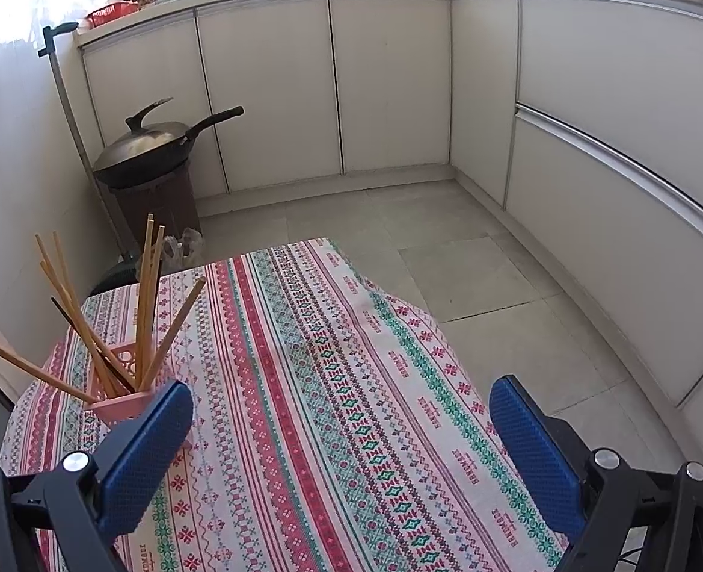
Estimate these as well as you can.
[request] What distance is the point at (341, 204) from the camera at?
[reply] 129.1 centimeters
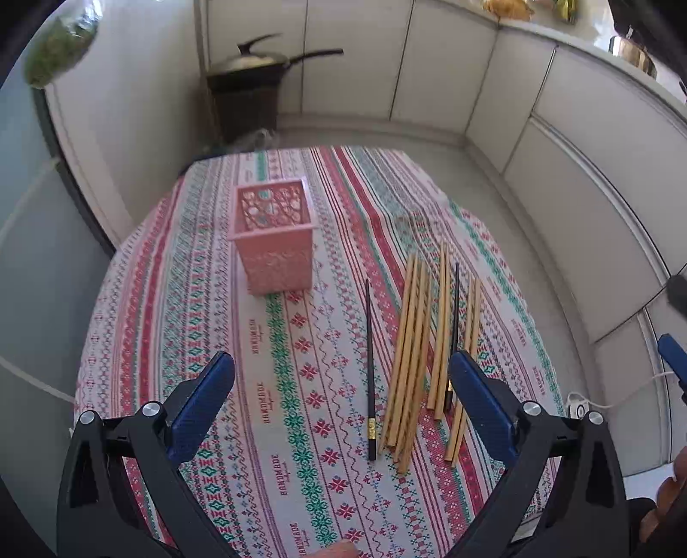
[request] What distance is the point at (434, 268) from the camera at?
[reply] 36.5 centimeters
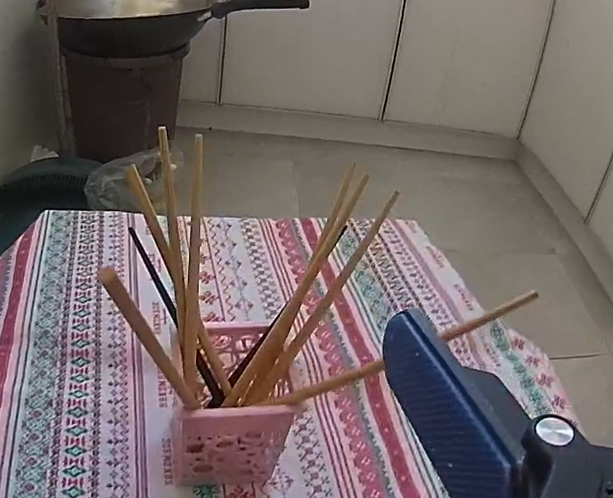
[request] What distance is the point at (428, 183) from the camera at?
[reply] 132.9 centimeters
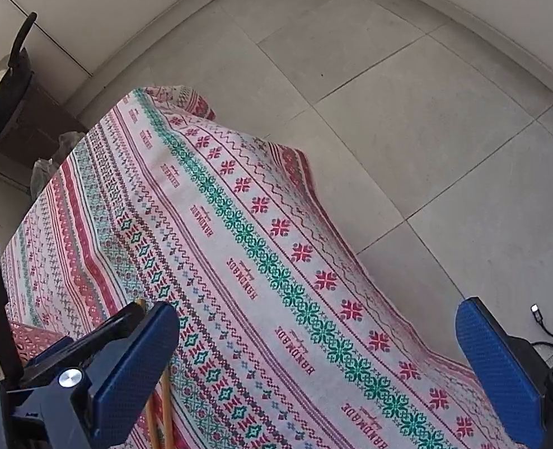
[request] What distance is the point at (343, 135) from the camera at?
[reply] 59.6 centimeters
